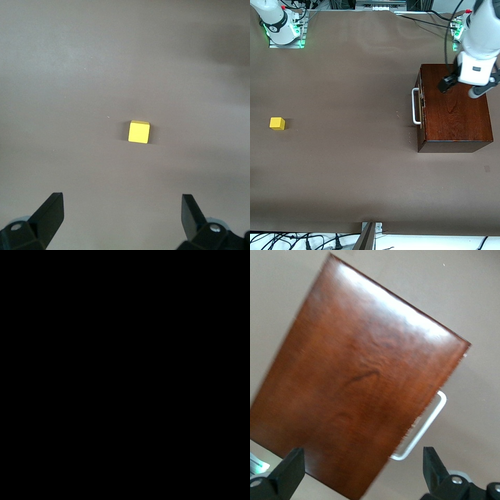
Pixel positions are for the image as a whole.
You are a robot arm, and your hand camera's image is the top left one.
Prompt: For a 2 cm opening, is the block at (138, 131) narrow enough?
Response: no

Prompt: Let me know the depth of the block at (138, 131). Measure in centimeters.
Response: 51.5 cm.

